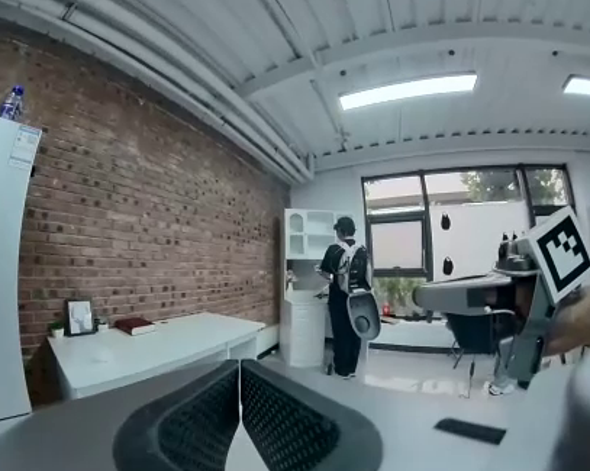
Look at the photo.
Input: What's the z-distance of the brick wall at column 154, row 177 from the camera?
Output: 1.32 m
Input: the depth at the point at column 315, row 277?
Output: 3.02 m
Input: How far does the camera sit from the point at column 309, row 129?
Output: 2.83 m
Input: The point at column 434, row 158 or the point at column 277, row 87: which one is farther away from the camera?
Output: the point at column 434, row 158
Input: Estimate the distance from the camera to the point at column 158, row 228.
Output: 1.33 m
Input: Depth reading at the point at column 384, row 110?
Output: 2.50 m
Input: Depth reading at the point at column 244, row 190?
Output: 2.42 m
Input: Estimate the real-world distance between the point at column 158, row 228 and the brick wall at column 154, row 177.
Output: 0.37 m
